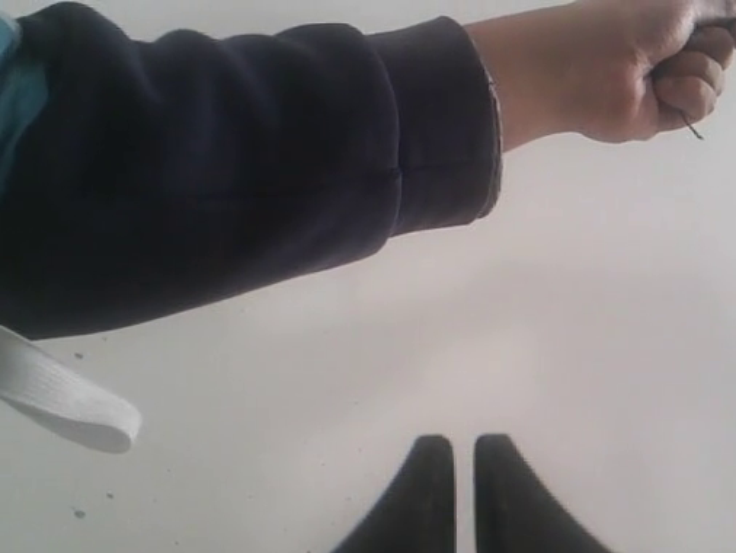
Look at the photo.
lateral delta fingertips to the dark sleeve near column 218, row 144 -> Left 0.064 meters.
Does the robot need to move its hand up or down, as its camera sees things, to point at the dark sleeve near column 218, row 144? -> Up.
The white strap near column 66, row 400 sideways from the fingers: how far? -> Left 0.084 meters.
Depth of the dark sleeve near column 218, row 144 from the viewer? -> 0.184 meters.
